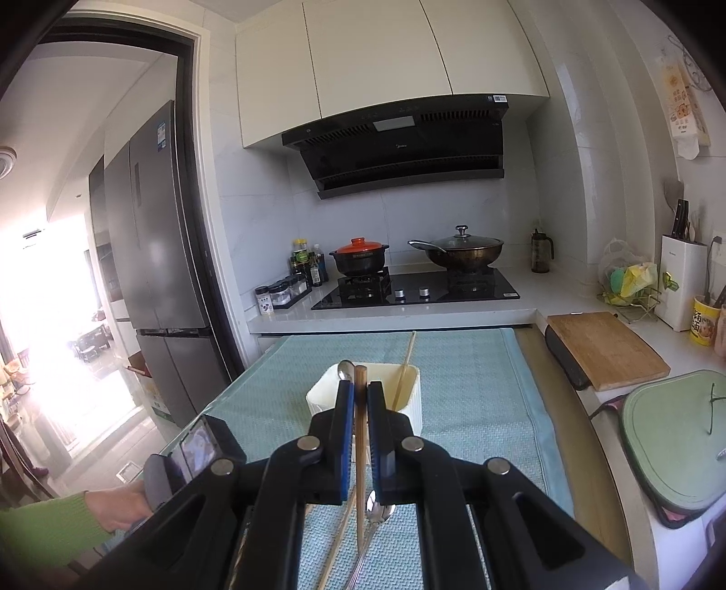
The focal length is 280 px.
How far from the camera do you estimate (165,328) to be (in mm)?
1163

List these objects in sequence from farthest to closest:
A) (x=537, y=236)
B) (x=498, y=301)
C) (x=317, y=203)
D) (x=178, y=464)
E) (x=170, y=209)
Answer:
1. (x=317, y=203)
2. (x=537, y=236)
3. (x=170, y=209)
4. (x=498, y=301)
5. (x=178, y=464)

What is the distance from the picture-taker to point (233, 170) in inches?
36.90

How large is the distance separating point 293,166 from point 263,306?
814mm

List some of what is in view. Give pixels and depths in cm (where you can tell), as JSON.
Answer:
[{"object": "green tray", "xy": [677, 445]}, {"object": "holder", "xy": [410, 408]}, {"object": "red-lidded pot", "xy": [358, 256], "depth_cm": 106.3}, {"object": "wok", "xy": [463, 253], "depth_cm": 89.3}, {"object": "green sleeve", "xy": [46, 522]}, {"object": "chopstick", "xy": [360, 454]}]

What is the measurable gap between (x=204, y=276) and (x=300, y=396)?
2.077ft

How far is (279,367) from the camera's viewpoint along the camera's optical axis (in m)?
0.774

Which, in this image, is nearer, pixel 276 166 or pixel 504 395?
pixel 504 395

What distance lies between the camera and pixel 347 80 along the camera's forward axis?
2.524 feet

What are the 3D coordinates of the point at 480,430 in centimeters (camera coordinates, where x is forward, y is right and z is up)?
(42.8, 21.4, -20.6)

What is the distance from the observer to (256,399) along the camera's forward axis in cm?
63.8

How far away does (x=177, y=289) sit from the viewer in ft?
3.373

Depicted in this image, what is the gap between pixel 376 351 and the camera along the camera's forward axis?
772 mm

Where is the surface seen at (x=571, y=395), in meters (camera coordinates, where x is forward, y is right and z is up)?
(0.433, 0.437, -0.168)

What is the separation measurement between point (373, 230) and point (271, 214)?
0.503 meters

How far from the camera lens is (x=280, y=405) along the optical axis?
1.989 ft

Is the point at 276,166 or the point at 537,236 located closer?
the point at 537,236

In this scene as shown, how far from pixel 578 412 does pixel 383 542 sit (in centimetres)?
42.0
